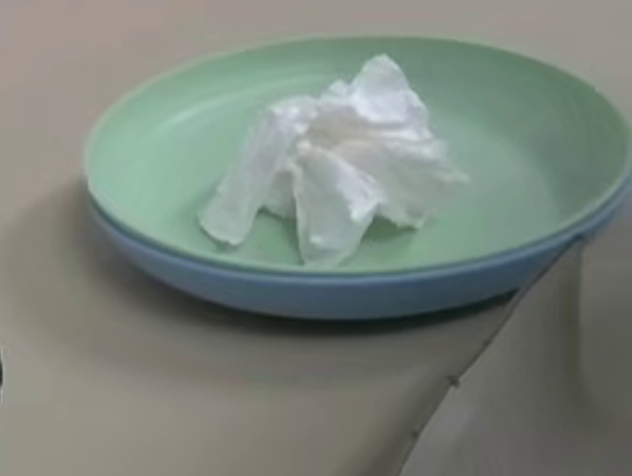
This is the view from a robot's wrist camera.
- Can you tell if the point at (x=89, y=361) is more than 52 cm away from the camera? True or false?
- false
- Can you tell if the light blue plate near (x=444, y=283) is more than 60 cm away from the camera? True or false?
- false
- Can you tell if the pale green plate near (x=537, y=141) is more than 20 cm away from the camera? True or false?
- true
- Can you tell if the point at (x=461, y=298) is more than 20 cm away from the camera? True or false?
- true
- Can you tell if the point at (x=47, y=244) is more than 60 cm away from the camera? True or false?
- false
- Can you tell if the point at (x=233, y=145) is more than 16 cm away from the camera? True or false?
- true
